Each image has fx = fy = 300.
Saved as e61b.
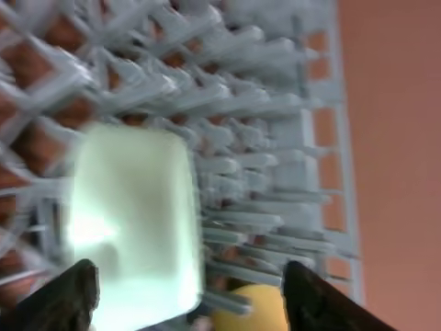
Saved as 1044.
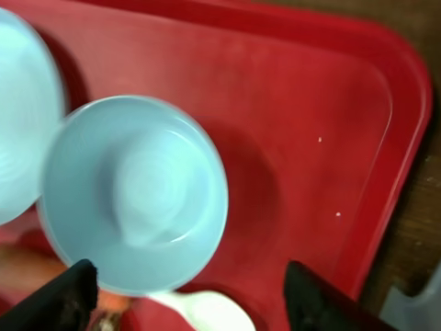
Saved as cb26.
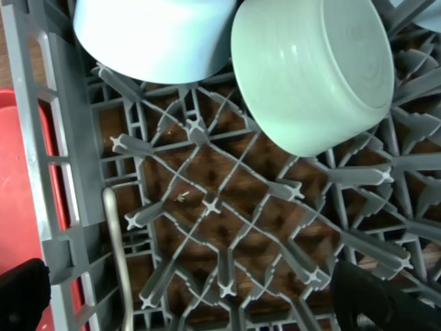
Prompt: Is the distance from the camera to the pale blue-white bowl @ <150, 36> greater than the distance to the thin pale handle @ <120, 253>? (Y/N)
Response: N

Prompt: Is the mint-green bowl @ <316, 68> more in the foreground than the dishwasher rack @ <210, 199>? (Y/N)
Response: Y

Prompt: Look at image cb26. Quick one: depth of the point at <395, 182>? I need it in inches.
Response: The depth is 10.5 in.

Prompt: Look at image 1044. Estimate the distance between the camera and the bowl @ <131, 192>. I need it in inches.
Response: Somewhere near 8.6 in.

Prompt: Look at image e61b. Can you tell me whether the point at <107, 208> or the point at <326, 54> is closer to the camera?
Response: Going with the point at <107, 208>.

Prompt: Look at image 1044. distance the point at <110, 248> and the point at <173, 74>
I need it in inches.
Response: I'd say 5.2 in.

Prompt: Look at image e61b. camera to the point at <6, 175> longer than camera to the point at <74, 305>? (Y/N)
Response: Y

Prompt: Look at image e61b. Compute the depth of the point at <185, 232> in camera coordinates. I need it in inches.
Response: Roughly 5.4 in.

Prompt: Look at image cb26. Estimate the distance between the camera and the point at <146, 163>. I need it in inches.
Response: About 11.0 in.

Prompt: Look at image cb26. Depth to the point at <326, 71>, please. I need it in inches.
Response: Roughly 6.3 in.

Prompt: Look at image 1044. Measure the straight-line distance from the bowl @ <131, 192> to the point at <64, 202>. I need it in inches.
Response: Best guess: 1.9 in.

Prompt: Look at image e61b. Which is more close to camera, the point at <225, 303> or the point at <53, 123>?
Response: That's the point at <53, 123>.

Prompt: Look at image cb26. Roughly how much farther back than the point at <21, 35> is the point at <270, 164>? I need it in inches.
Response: Around 3.7 in deeper.

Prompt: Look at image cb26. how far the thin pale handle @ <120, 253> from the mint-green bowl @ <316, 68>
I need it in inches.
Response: About 8.0 in, straight-line.

